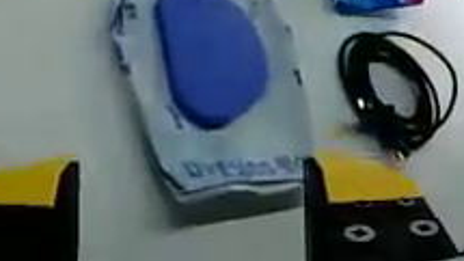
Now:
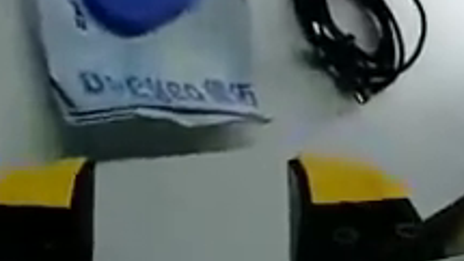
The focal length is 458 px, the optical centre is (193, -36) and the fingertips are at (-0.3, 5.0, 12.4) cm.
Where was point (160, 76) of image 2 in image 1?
[242, 158]
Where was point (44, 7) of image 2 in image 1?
[148, 115]
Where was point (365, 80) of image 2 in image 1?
[406, 140]
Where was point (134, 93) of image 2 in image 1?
[224, 174]
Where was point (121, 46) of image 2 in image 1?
[210, 138]
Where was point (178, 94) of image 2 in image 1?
[256, 170]
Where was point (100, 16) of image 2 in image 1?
[191, 116]
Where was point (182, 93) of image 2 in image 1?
[259, 170]
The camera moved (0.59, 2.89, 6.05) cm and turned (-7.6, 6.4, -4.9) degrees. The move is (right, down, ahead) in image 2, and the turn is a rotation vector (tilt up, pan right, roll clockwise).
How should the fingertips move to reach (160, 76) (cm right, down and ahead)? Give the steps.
Match in image 1: (242, 158)
Lens distortion: too large to triangulate
Depth by eye: about 19.1 cm
Right of the camera = (x - centre x) * depth / focal length = (160 - 193) * 19.1 / 458 = -1.4 cm
Down from the camera = (y - centre y) * depth / focal length = (76 - (-36)) * 19.1 / 458 = 4.7 cm
Offset = (right, down, depth) - fingertips = (-1.4, 4.7, 19.1) - (-0.3, 5.0, 12.4) = (-1.1, -0.3, 6.7) cm
Between the fingers? no
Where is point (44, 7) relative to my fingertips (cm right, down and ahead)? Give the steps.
Match in image 1: (148, 115)
Lens distortion: too large to triangulate
Depth by eye: about 18.4 cm
Right of the camera: about -6.2 cm
Down from the camera: about 1.8 cm
Offset = (right, down, depth) - fingertips = (-6.2, 1.8, 18.4) - (-0.3, 5.0, 12.4) = (-5.9, -3.2, 6.0) cm
Between the fingers? no
